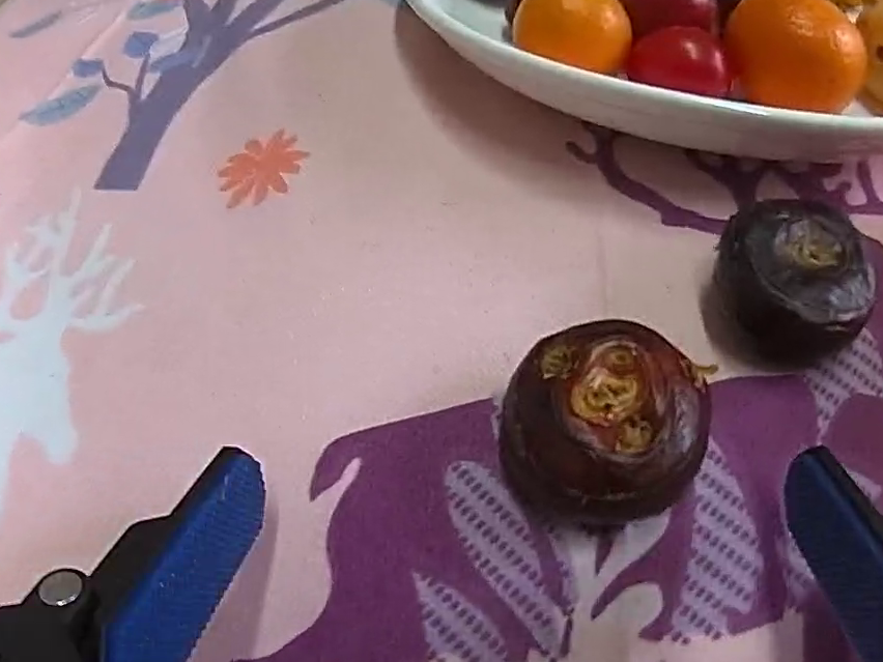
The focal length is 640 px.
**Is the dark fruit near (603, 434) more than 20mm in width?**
Yep.

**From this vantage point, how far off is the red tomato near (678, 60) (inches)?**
7in.

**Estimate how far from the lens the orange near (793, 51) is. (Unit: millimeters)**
160mm.

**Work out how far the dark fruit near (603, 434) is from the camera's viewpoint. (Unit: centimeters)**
11cm.

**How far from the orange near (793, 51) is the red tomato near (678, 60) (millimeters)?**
34mm.

